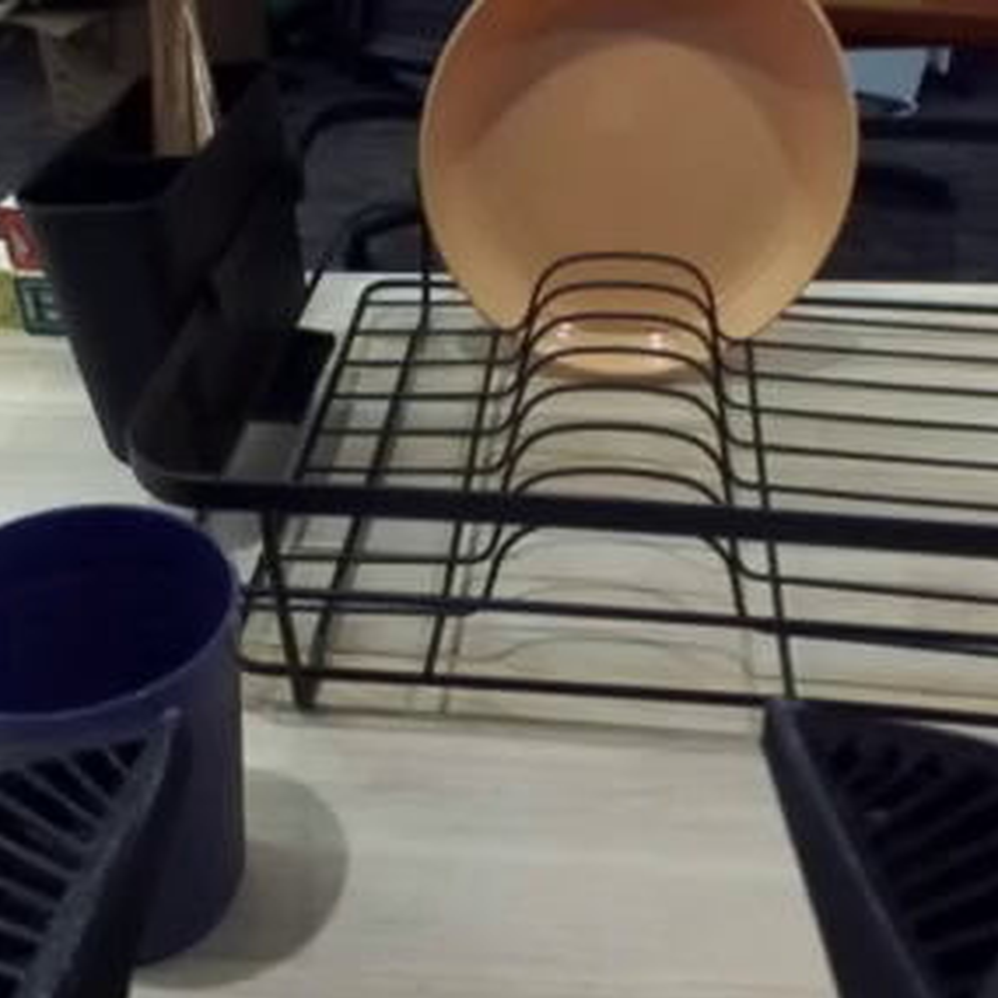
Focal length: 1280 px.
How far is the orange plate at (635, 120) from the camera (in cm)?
52.2
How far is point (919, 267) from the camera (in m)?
2.56
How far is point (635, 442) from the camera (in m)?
0.52
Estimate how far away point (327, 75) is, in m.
3.50
